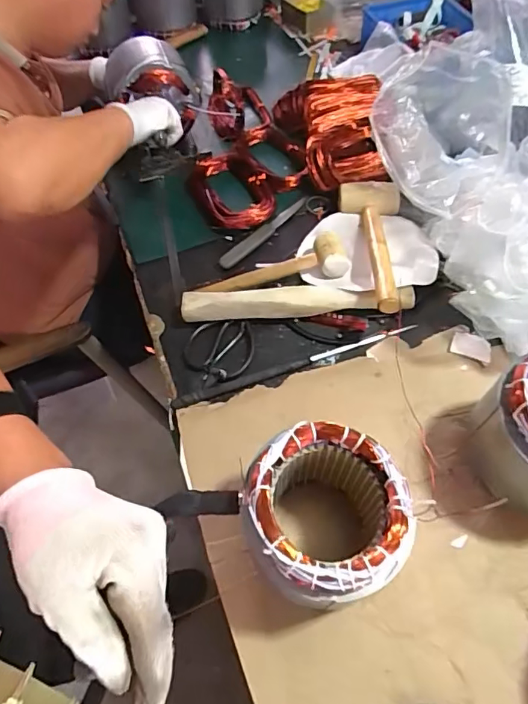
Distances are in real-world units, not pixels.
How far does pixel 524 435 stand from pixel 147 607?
398 mm

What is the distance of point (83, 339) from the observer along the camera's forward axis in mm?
950

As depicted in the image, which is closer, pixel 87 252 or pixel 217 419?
pixel 217 419

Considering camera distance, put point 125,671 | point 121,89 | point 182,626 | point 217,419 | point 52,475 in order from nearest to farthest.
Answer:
point 125,671 → point 52,475 → point 217,419 → point 121,89 → point 182,626

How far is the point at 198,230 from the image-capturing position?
2.733 ft

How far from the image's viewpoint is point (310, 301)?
708 mm

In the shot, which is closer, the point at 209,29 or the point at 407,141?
the point at 407,141

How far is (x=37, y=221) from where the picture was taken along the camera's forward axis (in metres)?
0.833

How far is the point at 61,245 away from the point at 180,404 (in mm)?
437

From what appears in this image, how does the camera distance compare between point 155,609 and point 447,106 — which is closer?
point 155,609

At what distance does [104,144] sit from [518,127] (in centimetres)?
67.4

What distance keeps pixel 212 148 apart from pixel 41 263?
0.408m

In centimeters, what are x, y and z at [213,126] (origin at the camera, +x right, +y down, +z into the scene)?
(-10.4, -46.7, 95.0)

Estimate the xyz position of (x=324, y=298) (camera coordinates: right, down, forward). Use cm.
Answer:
(8.9, -8.0, 70.8)

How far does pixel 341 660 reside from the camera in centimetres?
52.2

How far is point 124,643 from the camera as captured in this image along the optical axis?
276 mm

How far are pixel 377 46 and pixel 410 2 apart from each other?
229 millimetres

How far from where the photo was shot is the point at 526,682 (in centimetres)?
51.4

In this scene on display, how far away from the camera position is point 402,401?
63.9 centimetres

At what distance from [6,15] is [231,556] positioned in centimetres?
89.4

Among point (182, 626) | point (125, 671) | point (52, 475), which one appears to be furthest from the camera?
point (182, 626)

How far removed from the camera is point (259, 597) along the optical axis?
0.551 meters

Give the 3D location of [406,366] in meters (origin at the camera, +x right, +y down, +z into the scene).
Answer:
(0.203, 0.018, 0.698)
